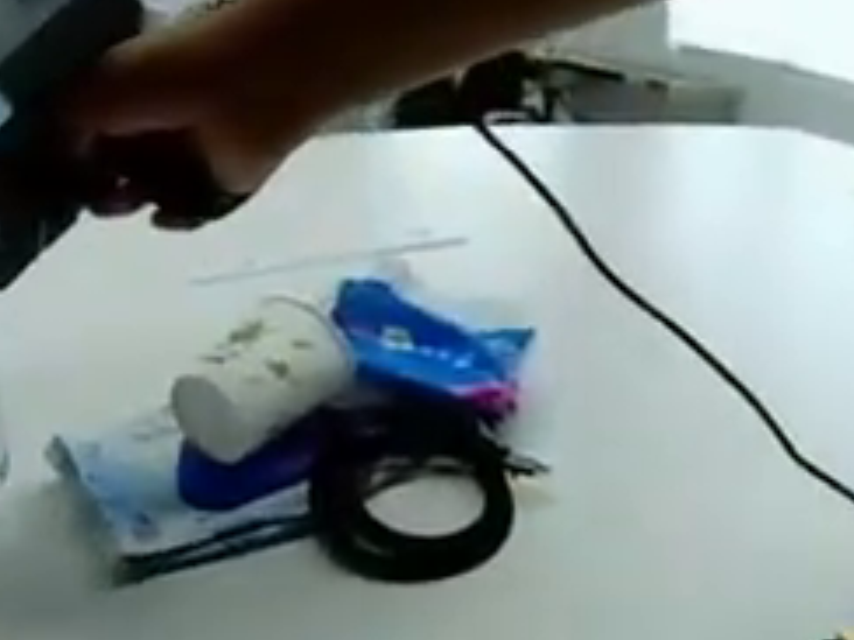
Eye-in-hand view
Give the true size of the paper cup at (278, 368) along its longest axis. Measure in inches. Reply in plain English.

The longest visible dimension of the paper cup at (278, 368) is 3.9 in.

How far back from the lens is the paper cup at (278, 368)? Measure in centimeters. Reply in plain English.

The paper cup at (278, 368) lies at roughly 37.7 cm from the camera.

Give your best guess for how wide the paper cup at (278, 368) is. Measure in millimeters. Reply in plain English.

The paper cup at (278, 368) measures 56 mm across.

